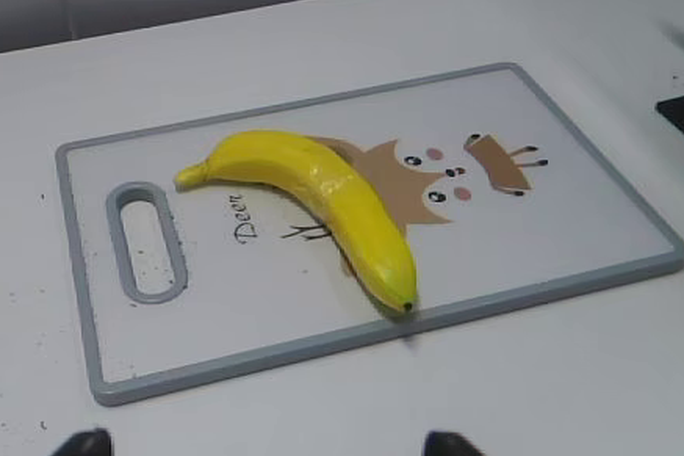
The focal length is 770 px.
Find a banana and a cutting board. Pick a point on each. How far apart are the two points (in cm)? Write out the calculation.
Banana: pixel (290, 162), depth ≈ 48.4 cm
Cutting board: pixel (207, 284), depth ≈ 45.7 cm
Difference across the image ≈ 9.2 cm
Depth difference = 48.4 - 45.7 = 2.7 cm
Distance = sqrt(difference across the image^2 + depth difference^2) = sqrt(9.2^2 + 2.7^2) = 9.6 cm
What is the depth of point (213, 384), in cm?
41.5
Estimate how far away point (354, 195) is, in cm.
45.5
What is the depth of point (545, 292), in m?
0.44
